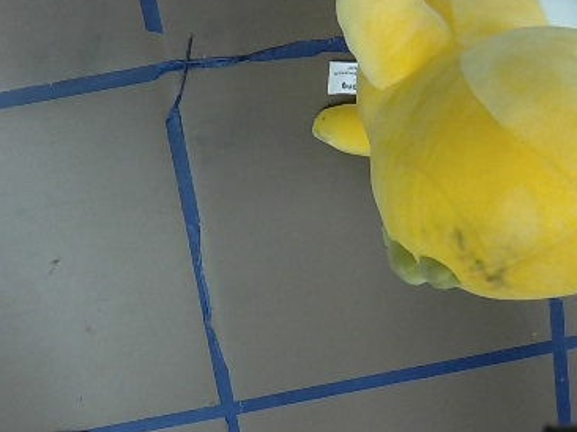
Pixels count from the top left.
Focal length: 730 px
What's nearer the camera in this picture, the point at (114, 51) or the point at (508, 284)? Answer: point at (508, 284)
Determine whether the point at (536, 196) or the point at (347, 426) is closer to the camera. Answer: point at (536, 196)
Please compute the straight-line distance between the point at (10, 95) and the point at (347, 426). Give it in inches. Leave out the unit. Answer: 12.6
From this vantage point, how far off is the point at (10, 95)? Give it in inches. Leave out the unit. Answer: 17.4
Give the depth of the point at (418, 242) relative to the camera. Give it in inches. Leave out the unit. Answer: 11.6
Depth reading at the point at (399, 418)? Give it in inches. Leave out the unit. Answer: 20.8
